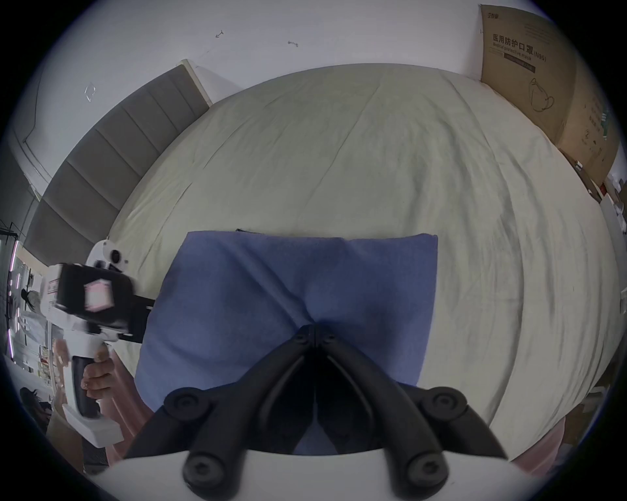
in the picture how much farther away pixel (251,173) is than pixel (465,297)
Round it. Don't use digits.

Thirteen centimetres.

Pixel (465,297) to pixel (405,209), how far? Round it. Don't use digits.

Nine centimetres.

How far from the camera would you say pixel (315,384) is? Round it. Don't use digits.

Eight centimetres.

How far does the camera sit from pixel (171,374)? Round it. Don't use digits.

Twelve centimetres.

Quick one: depth of pixel (405,209)? Round it. Don't use digits.

Fifteen centimetres.

In this picture, how far from the camera is pixel (272,205)? Round it. Don't use digits.

Nineteen centimetres.

Check: pixel (474,255) nearer than 30 centimetres to camera?

Yes.

How far apart, point to point, are pixel (171,374) and pixel (251,173)? Round it. Don't use digits.

Twenty-six centimetres.

